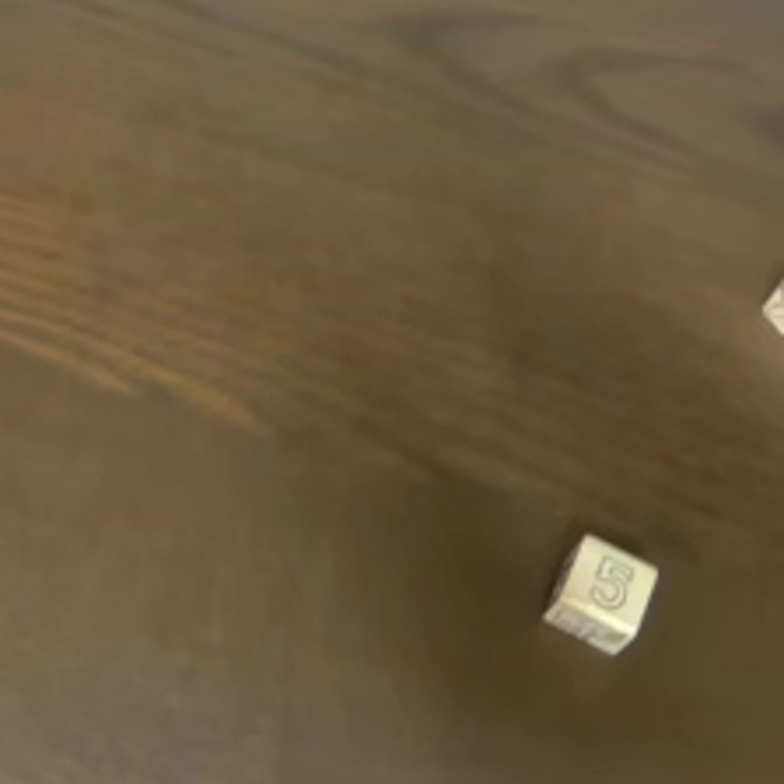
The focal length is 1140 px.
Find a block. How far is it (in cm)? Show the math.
Location: (607, 579)
Opposite edges: (560, 574), (642, 615)
Size in pixels = √((642 − 560)² + (615 − 574)²) = 92 px
Real size ≈ 3.3 cm
Distance from the camera = focal length × real size ÷ size in pixels = 1140 × 3.3 ÷ 92 = 40.9 cm
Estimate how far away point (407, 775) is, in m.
0.414
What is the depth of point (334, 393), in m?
0.498
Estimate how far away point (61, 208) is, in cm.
54.7
